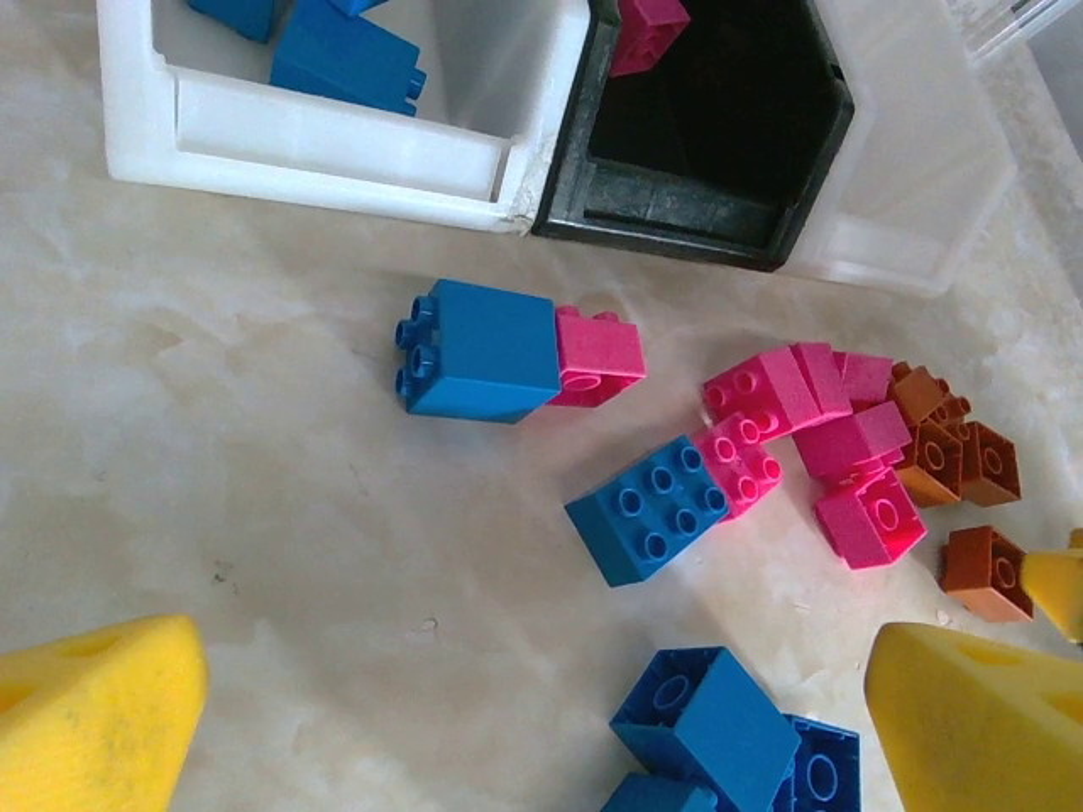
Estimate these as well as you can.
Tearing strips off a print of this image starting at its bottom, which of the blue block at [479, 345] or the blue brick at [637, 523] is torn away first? the blue brick
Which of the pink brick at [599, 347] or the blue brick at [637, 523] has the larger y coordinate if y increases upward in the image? the pink brick
